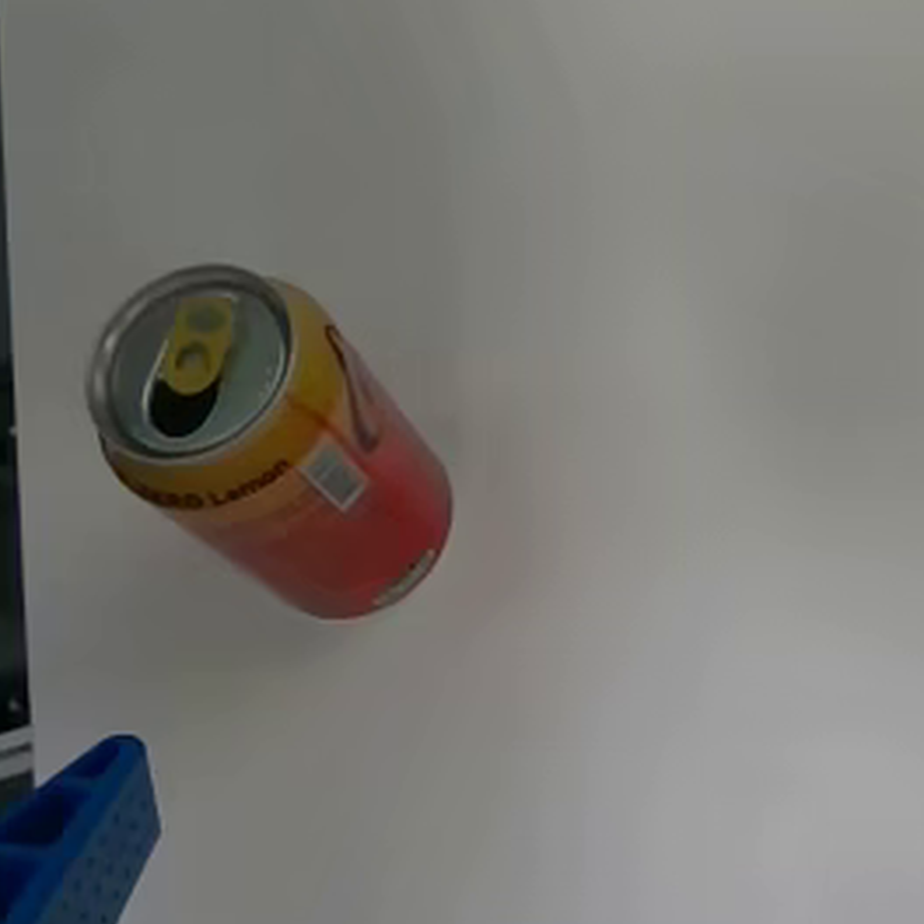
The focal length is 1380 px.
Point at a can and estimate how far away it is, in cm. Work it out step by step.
Position in the image: (250, 418)
Endpoints: (204, 538), (345, 337)
Size in pixels = sqrt((345 - 204)^2 + (538 - 337)^2) = 246 px
True size: about 6.3 cm
Distance = focal length * true size / size in pixels = 1380 * 6.3 / 246 = 35.3 cm
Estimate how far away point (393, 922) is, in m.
0.395
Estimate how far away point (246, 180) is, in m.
0.521
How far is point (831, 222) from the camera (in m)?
0.482
